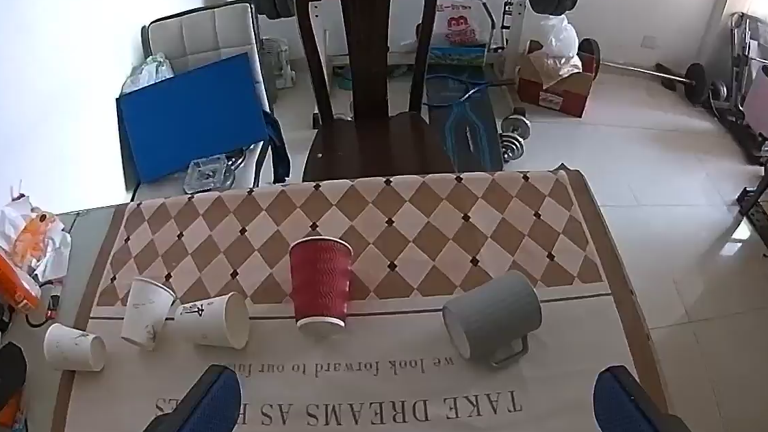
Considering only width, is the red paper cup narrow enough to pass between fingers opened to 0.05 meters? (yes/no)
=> No
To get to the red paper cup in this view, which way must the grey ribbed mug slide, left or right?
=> left
